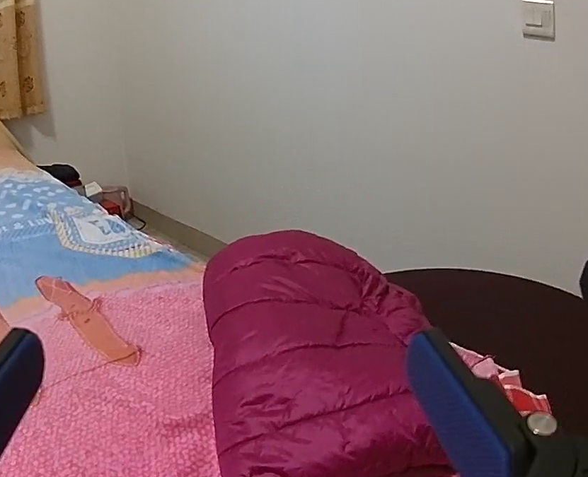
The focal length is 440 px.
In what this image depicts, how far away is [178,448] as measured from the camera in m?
0.336

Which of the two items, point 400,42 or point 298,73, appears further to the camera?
point 298,73

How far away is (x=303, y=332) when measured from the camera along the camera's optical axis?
1.199 feet

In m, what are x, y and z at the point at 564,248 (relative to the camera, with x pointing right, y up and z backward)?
(0.711, -0.039, -0.968)

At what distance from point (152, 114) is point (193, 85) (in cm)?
35.8

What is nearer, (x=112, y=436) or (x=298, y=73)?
(x=112, y=436)

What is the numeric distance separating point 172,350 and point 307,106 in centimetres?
108.5

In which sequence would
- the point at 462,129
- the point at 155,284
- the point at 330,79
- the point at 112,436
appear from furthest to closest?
1. the point at 330,79
2. the point at 462,129
3. the point at 155,284
4. the point at 112,436

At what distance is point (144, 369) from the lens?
16.69 inches

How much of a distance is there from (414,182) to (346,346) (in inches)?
36.71

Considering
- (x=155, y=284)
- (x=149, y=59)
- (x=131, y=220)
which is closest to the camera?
(x=155, y=284)

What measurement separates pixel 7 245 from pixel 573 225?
126.8 centimetres

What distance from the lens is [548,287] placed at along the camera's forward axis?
2.002 feet

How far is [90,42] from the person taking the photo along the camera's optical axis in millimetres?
1882

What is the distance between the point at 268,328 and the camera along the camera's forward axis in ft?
1.200

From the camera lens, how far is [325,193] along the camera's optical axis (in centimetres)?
144.0

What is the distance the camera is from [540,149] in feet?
3.092

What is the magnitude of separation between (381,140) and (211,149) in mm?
789

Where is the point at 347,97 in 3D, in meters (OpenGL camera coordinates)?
(0.173, 0.425, -1.263)

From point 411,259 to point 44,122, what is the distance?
1813 millimetres

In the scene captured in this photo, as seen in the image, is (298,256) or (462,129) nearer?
(298,256)

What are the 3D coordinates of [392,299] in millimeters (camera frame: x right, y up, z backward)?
(109, -68, -464)

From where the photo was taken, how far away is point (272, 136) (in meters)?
1.511
